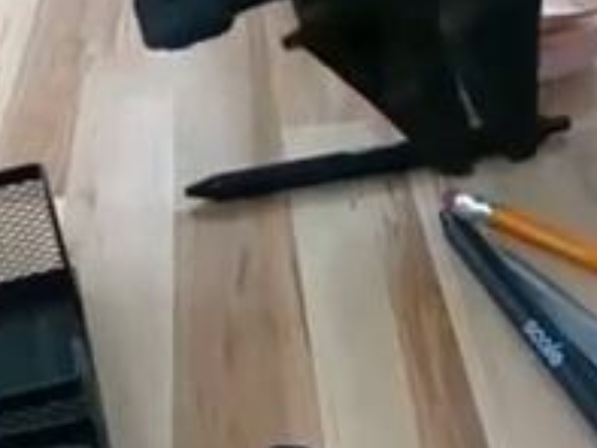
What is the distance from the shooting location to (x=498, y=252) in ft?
1.117

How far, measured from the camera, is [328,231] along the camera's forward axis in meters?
0.361

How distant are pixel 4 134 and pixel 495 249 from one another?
0.221 m

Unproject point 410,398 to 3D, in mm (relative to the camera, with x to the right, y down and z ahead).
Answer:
(32, 51, 296)

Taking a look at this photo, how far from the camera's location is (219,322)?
0.326 metres

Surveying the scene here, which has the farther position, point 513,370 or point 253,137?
point 253,137

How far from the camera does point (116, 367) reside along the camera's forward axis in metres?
0.312

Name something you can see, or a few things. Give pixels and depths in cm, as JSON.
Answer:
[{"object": "black pen", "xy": [298, 171], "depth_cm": 38.2}]

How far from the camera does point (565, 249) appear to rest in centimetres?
34.1

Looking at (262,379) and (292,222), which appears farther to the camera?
(292,222)

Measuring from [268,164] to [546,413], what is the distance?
0.485 ft

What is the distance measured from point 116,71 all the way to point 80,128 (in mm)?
52

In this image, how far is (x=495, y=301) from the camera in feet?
1.072

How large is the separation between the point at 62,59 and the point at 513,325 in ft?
0.890

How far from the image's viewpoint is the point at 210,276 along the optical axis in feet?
1.131

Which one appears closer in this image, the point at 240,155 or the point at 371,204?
the point at 371,204

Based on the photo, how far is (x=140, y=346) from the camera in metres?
0.319

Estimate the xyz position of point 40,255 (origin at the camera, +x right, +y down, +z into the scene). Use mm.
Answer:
(-89, 11, 333)
